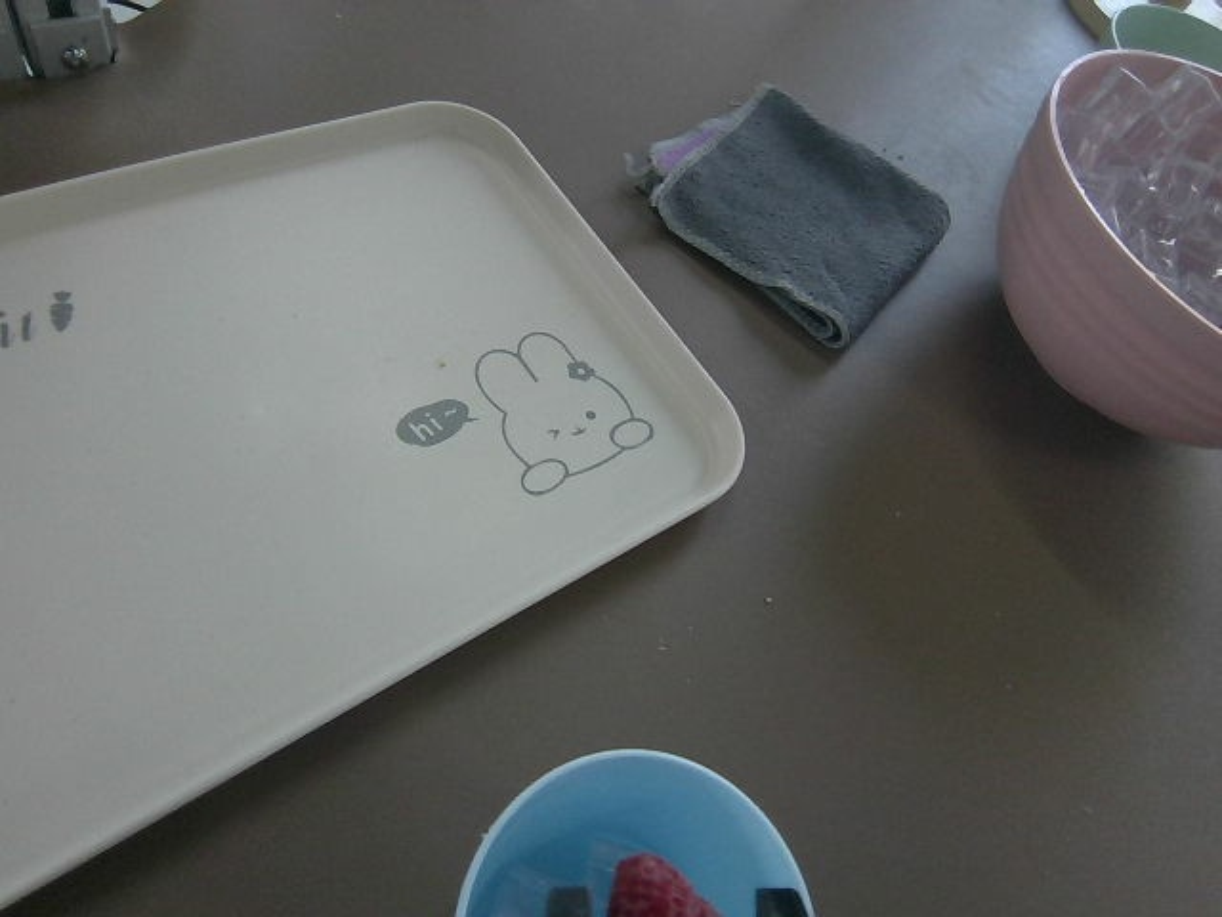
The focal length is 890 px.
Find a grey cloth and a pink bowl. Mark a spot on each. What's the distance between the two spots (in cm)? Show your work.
Grey cloth: pixel (808, 214), depth ≈ 42.6 cm
Pink bowl: pixel (1110, 333), depth ≈ 34.3 cm
Gap in the image plane ≈ 12.0 cm
Depth gap = 42.6 - 34.3 = 8.3 cm
Total distance = √(gap in the image plane² + depth gap²) = √(12.0² + 8.3²) = 14.6 cm
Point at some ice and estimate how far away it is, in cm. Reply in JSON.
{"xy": [1142, 144], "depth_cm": 42.2}
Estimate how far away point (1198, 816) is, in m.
0.325
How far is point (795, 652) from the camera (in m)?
0.316
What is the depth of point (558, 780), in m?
0.194
